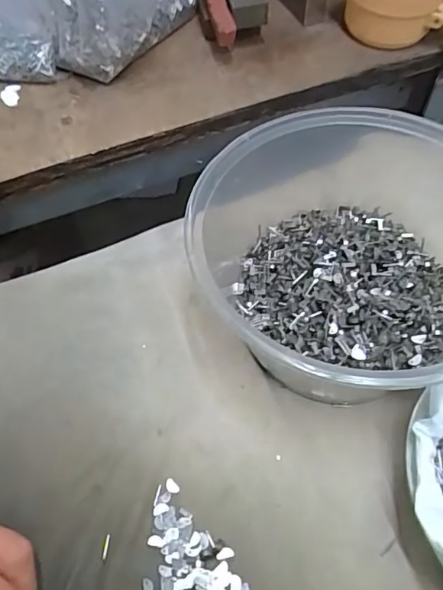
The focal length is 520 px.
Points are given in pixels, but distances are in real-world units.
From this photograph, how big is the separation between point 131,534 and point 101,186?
220 millimetres

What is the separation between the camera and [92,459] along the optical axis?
23.5 cm

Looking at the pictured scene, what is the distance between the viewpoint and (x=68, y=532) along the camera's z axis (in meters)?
0.22

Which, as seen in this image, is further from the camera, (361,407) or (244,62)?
(244,62)

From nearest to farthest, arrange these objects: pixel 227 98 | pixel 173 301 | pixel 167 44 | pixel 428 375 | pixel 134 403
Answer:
pixel 428 375
pixel 134 403
pixel 173 301
pixel 227 98
pixel 167 44

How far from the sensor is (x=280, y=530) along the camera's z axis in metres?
0.22

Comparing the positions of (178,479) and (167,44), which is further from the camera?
(167,44)

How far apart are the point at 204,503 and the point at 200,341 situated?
7.6 centimetres

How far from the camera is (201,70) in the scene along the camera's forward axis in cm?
34.1

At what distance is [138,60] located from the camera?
347 millimetres

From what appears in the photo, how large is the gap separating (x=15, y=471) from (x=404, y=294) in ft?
0.64

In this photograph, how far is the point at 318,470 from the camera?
0.763 feet

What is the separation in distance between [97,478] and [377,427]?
130mm

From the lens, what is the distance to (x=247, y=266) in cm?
27.4

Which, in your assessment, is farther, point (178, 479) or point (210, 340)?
point (210, 340)

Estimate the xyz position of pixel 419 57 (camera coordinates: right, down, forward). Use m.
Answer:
(0.130, -0.157, 0.337)

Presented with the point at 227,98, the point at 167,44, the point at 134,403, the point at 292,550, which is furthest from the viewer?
the point at 167,44

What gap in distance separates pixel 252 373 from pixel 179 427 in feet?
0.14

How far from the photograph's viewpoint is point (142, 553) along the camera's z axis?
0.21 meters

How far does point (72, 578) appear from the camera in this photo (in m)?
0.21

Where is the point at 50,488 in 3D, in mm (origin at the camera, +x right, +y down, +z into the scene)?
(-75, 84, 229)

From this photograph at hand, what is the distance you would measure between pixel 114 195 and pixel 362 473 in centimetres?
24.2

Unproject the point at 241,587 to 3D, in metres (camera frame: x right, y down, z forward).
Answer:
(0.008, 0.114, 0.207)
